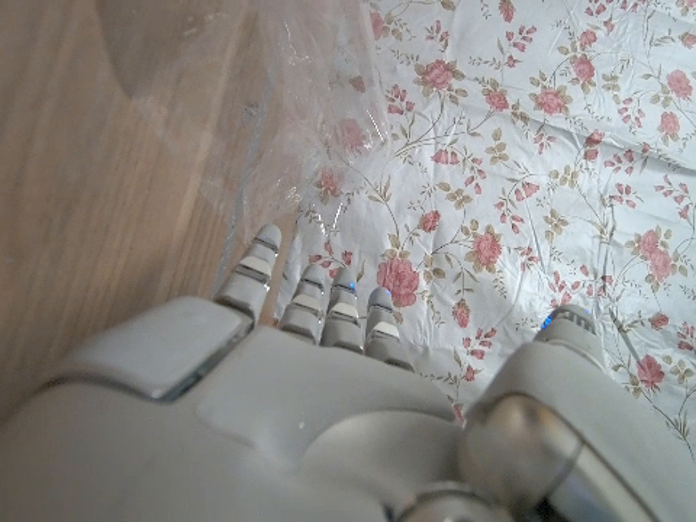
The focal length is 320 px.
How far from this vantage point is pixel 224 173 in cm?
25.6

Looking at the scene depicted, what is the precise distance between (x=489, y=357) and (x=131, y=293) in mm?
561

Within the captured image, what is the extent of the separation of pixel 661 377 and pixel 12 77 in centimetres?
91.4

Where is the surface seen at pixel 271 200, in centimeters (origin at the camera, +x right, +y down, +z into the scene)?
(-8.8, -6.5, 39.6)

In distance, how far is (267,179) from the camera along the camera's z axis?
1.170 feet

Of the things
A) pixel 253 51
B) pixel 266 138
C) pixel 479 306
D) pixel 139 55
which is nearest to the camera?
pixel 139 55

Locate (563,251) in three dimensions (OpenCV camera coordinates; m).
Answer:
(0.427, -0.017, 0.599)

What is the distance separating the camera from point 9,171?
0.11 meters

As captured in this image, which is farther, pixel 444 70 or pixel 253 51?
pixel 444 70

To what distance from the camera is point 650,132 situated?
63.8 cm

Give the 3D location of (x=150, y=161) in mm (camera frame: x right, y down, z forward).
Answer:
(-96, -45, 171)

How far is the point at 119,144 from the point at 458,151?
0.59m

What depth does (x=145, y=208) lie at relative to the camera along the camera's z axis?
175 mm

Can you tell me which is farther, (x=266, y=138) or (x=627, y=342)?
(x=627, y=342)

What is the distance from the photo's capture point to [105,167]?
0.14m

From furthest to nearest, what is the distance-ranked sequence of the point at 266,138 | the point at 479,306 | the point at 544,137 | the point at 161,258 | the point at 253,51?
the point at 544,137 > the point at 479,306 > the point at 266,138 > the point at 253,51 > the point at 161,258

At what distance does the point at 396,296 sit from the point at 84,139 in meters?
0.49

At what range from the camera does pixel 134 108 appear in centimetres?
15.3

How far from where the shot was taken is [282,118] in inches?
14.40

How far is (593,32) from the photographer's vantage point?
25.94 inches

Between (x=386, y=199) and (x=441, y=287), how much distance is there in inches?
7.23

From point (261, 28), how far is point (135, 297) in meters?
0.21

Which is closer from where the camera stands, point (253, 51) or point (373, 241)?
point (253, 51)
